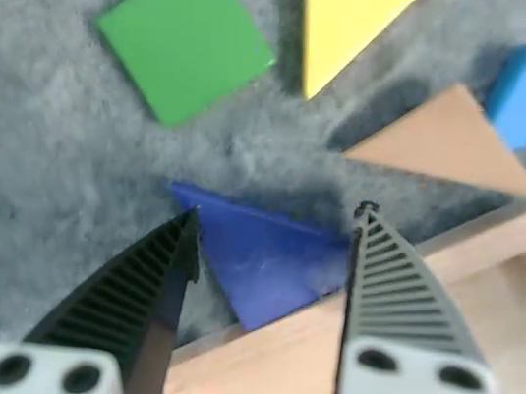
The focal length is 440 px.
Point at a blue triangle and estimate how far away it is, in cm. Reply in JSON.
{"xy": [273, 263], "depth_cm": 12.9}
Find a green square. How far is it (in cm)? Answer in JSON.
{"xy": [184, 35], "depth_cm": 11.8}
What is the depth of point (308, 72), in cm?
11.8
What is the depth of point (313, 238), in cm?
12.6
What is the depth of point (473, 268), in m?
0.120
